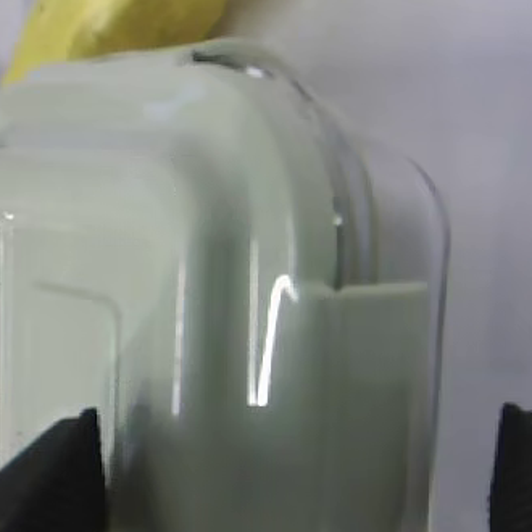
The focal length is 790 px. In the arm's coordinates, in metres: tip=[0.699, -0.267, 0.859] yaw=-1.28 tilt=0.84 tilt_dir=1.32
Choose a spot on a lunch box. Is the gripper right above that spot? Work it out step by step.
Lunch box: pixel (202, 344)
Where the gripper would land: (294, 462)
Error right in the image ≈ 0.004 m
Error up in the image ≈ 0.020 m
Image right, in the arm's axes = (cos(yaw), sin(yaw)) = (cos(-1.28), sin(-1.28)) = (0.287, -0.958)
Image up, in the arm's axes = (-sin(yaw), cos(yaw)) = (0.958, 0.287)
Move = error right × image right + error up × image up = 0.004 × (0.287, -0.958) + 0.020 × (0.958, 0.287) = (0.020, 0.002) m
Goal = tip + move = (0.699, -0.267) + (0.020, 0.002) = (0.719, -0.265) m
Length of the move = √(0.020² + 0.002²) = 0.02010 m
Lined up (within 0.02 m)? 0.02010 ≥ 0.02, so no
